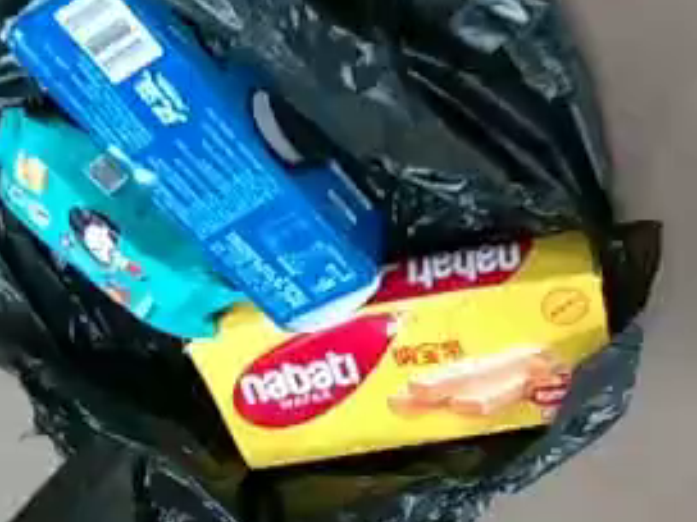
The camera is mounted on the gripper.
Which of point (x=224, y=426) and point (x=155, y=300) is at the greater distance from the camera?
It would be point (x=224, y=426).
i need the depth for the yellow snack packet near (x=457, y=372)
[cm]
Around 49.6cm.
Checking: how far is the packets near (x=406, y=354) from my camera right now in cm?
I'd estimate 49.5cm.
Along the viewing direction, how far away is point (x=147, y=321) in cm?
I'd estimate 48.7cm.
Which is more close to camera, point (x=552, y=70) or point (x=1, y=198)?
Closer: point (x=552, y=70)
